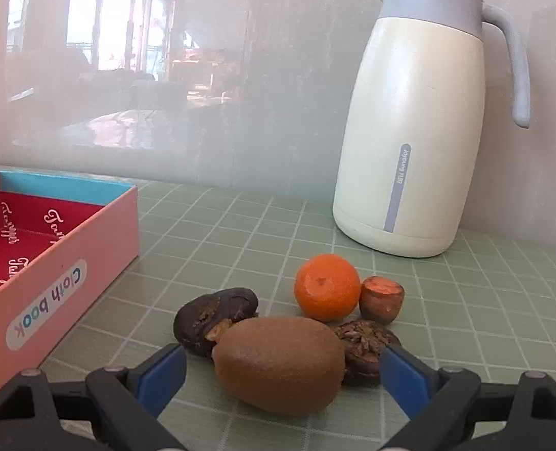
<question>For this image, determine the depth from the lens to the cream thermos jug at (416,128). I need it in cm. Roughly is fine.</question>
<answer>28 centimetres</answer>
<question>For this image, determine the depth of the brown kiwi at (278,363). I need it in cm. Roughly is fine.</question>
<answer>15 centimetres</answer>
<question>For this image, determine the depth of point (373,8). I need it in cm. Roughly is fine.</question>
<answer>37 centimetres</answer>
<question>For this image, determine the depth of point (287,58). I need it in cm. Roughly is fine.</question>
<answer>41 centimetres</answer>
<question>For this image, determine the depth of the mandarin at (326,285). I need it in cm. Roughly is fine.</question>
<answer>22 centimetres</answer>
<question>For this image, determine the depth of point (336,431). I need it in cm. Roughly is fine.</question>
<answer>16 centimetres</answer>
